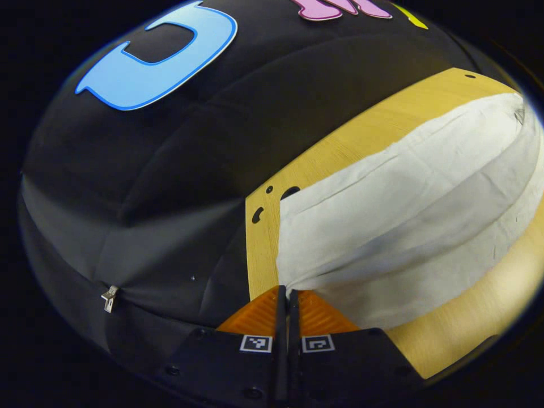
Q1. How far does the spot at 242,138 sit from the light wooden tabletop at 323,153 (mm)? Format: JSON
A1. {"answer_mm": 200}

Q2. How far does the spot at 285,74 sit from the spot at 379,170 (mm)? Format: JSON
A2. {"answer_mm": 281}

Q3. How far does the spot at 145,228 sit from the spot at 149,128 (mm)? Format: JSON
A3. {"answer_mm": 304}

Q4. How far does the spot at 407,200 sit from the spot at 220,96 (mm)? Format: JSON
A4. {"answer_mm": 373}

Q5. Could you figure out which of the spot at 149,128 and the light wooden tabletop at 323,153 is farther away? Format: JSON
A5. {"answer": "light wooden tabletop at 323,153"}

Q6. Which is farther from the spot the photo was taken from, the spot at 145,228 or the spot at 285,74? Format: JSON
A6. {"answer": "spot at 145,228"}

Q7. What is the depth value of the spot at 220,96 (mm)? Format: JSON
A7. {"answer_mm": 281}

